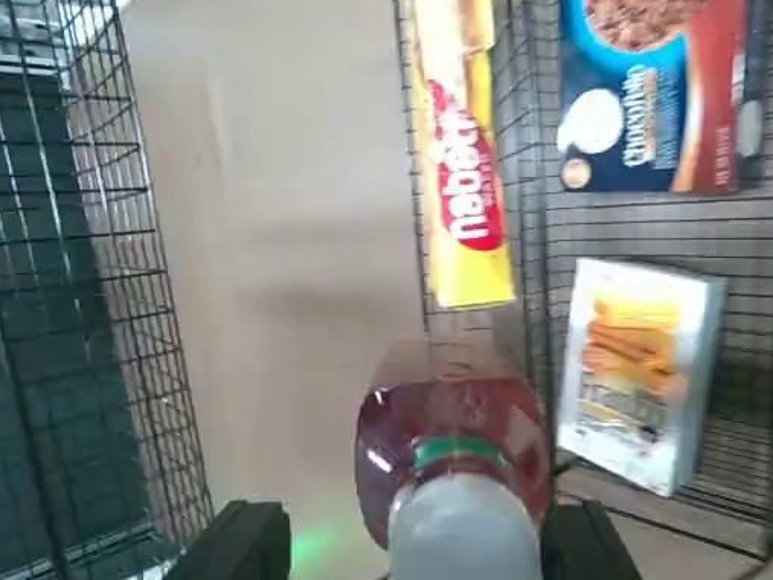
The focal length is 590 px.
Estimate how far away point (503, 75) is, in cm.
50.3
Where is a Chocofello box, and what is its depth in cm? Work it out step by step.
Location: (659, 32)
Endpoints: (561, 72), (745, 75)
Size in pixels = √((745 - 561)² + (75 - 72)²) = 184 px
Actual size ≈ 12.0 cm
Distance = focal length · actual size / size in pixels = 590 · 12.0 / 184 = 38.5 cm
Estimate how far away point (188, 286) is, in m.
1.101
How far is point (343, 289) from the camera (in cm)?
74.5
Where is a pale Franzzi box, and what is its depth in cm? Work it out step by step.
Location: (642, 331)
Endpoints: (622, 475), (653, 267)
Size in pixels = √((653 - 622)² + (475 - 267)²) = 210 px
Actual size ≈ 15.7 cm
Distance = focal length · actual size / size in pixels = 590 · 15.7 / 210 = 44.1 cm
